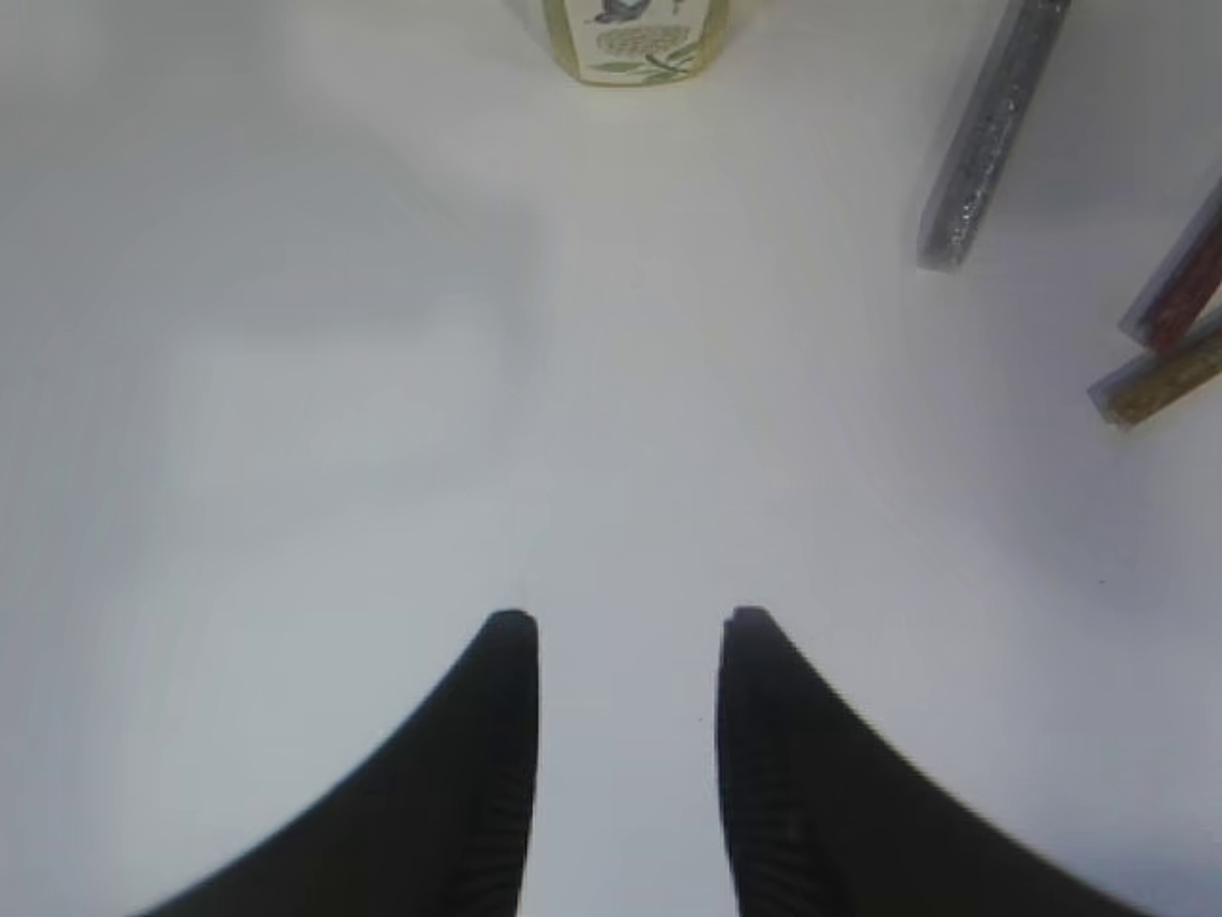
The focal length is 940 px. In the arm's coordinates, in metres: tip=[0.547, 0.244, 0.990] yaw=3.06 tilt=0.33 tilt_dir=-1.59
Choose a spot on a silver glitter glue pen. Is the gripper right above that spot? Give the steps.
Silver glitter glue pen: at (1007, 86)
Where the gripper would land: (633, 501)
Gap right in the image ≈ 0.127 m
Gap up in the image ≈ 0.146 m
Image right, in the arm's axes = (cos(yaw), sin(yaw)) = (cos(3.06), sin(3.06)) = (-0.997, 0.082)
Image up, in the arm's axes = (-sin(yaw), cos(yaw)) = (-0.082, -0.997)
Move = gap right * image right + gap up * image up = 0.127 * (-0.997, 0.082) + 0.146 * (-0.082, -0.997) = (-0.139, -0.135) m
Goal = tip + move = (0.547, 0.244) + (-0.139, -0.135) = (0.408, 0.109) m
Length of the move = sqrt((-0.139)^2 + (-0.135)^2) = 0.194 m
Lined up (within 0.02 m)? 0.194 >= 0.02, so no
